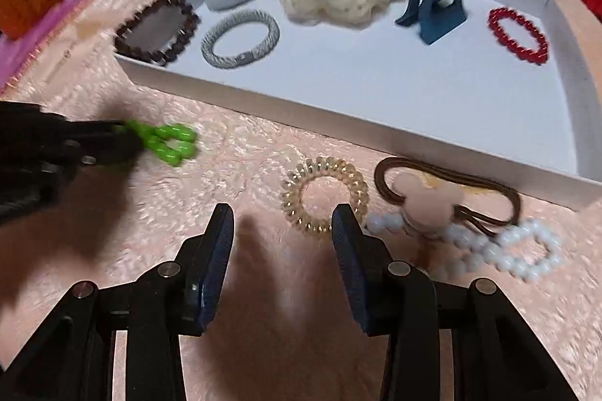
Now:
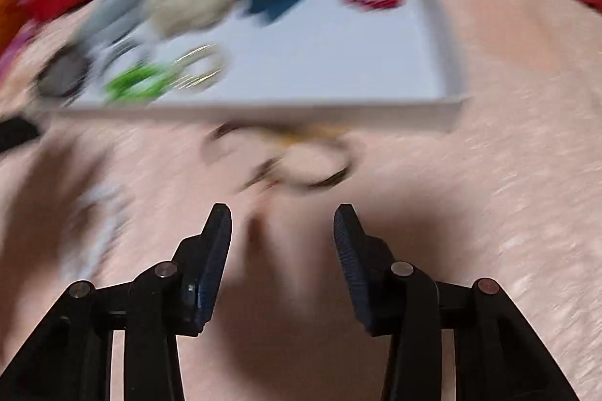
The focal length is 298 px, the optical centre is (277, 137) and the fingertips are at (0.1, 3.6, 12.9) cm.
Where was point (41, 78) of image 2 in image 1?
[127, 27]
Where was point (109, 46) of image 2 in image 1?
[219, 12]
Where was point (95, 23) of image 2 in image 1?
out of view
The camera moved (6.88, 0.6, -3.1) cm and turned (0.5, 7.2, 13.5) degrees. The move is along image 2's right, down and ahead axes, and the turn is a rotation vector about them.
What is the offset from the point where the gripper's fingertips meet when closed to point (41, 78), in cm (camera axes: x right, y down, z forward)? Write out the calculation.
In image 1: (127, 27)
Lens distortion: too large to triangulate
Depth by eye ≈ 21.1 cm
Right of the camera ≈ -22.2 cm
Down from the camera ≈ -5.5 cm
Offset = (right, down, depth) - fingertips = (-22.2, -5.5, 21.1) - (0.1, 3.6, 12.9) = (-22.3, -9.1, 8.2) cm
Is that point where the fingertips would close? no
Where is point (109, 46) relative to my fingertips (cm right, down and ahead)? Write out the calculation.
In image 1: (219, 12)
Lens distortion: too large to triangulate
Depth by eye ≈ 26.8 cm
Right of the camera ≈ -17.7 cm
Down from the camera ≈ -9.6 cm
Offset = (right, down, depth) - fingertips = (-17.7, -9.6, 26.8) - (0.1, 3.6, 12.9) = (-17.8, -13.2, 13.9) cm
Is that point where the fingertips would close? no
